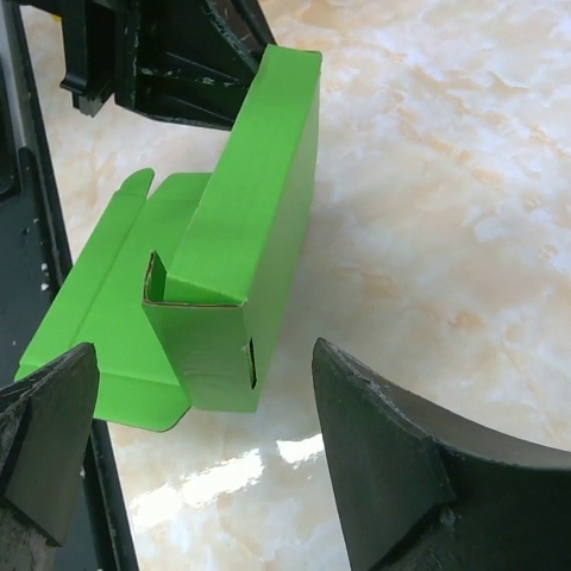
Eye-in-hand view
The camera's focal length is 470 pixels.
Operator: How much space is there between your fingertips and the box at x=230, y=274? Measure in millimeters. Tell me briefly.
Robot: roughly 30 mm
